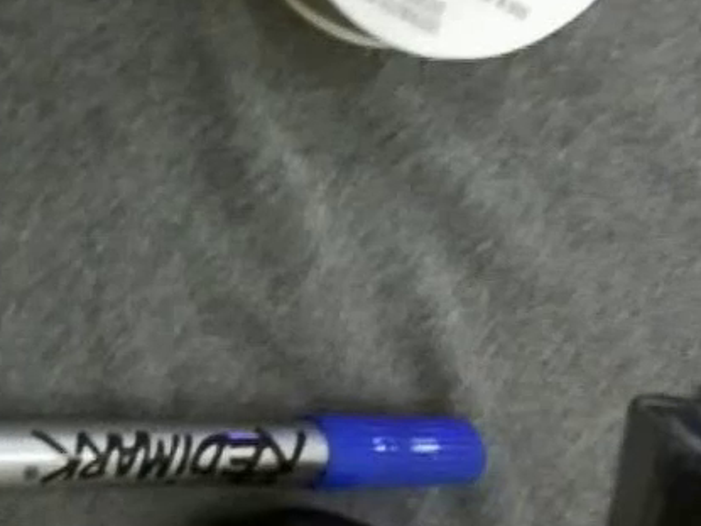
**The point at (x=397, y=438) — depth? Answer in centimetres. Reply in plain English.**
It's 29.8 cm away.

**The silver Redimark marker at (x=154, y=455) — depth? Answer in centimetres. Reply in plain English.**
It's 26.1 cm away.

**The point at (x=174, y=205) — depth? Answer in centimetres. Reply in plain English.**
It's 26.0 cm away.

